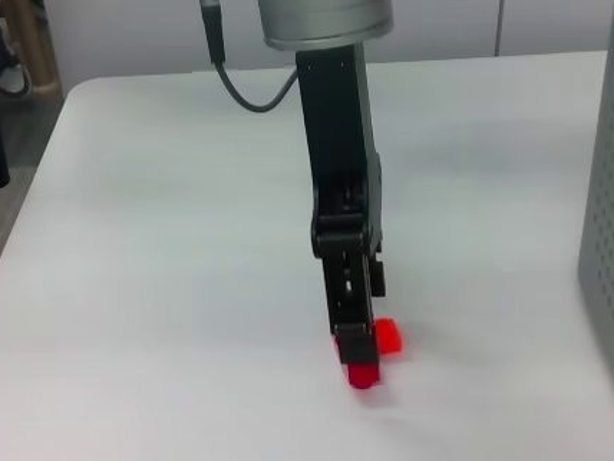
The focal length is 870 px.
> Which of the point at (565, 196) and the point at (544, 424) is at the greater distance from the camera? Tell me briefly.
The point at (565, 196) is deeper.
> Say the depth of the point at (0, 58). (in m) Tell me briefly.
It's about 2.587 m away.
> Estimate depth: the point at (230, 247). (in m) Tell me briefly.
The depth is 0.526 m.
